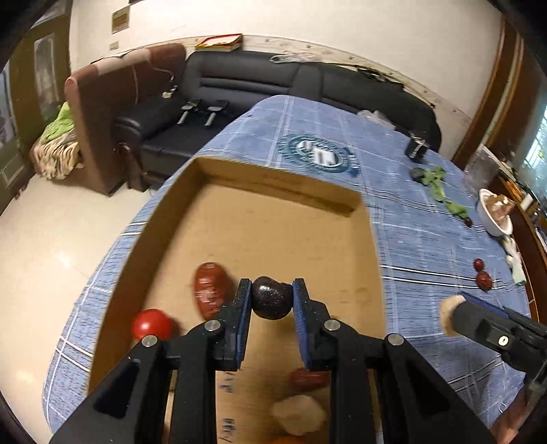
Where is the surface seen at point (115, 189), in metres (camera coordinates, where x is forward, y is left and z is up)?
(1.188, 1.133, 0.293)

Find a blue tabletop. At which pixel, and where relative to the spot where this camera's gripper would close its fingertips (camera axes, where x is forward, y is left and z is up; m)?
[427, 246], offset (0.122, -0.234, 0.010)

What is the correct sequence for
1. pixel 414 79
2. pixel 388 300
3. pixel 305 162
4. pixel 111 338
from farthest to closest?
1. pixel 414 79
2. pixel 305 162
3. pixel 388 300
4. pixel 111 338

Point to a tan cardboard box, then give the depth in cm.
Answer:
(274, 219), 22.8 cm

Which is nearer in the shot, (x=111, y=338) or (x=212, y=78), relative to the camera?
(x=111, y=338)

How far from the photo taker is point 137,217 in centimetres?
20.7

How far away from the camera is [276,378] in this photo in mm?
131

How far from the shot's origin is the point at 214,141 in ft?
1.044

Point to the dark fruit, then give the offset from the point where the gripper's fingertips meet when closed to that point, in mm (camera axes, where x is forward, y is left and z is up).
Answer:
[272,298], offset (-22, 0, -2)

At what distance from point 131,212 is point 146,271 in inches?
49.12

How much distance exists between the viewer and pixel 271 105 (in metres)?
0.463

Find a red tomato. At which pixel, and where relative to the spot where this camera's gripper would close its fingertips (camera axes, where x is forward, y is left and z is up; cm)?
(151, 324), offset (-1.3, 8.3, -3.1)

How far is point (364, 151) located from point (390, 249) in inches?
10.06

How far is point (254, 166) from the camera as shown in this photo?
22.4 cm

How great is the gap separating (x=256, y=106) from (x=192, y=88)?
1.055 meters

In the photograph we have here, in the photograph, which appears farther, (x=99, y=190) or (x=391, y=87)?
(x=99, y=190)

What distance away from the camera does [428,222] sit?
285 millimetres

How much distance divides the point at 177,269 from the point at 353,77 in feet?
4.477

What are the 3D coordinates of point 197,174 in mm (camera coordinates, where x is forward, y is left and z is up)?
(225, 87, 64)

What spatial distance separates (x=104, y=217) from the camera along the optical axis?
1.054 m

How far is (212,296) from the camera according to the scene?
0.140 metres
